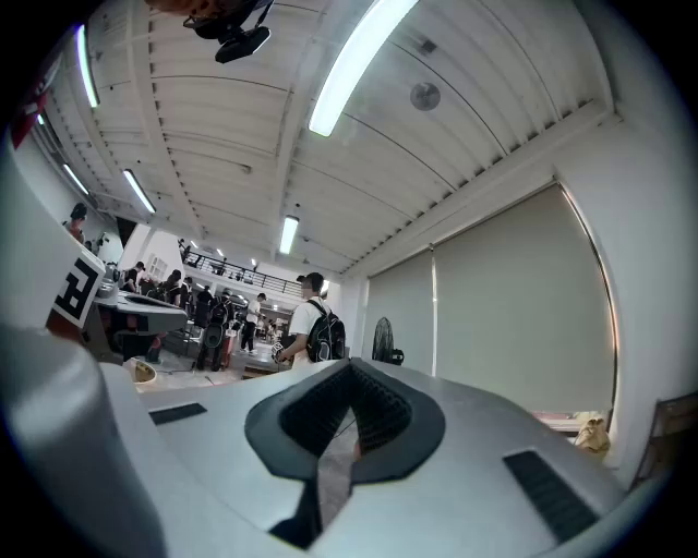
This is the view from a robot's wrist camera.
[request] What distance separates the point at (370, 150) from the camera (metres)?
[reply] 1.45 metres
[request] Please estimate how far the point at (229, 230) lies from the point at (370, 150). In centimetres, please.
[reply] 333 centimetres
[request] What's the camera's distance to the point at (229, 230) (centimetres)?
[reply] 307 centimetres
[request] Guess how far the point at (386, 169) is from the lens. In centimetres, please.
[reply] 163 centimetres
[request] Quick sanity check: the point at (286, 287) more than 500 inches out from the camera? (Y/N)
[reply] N
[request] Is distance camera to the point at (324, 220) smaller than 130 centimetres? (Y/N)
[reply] N
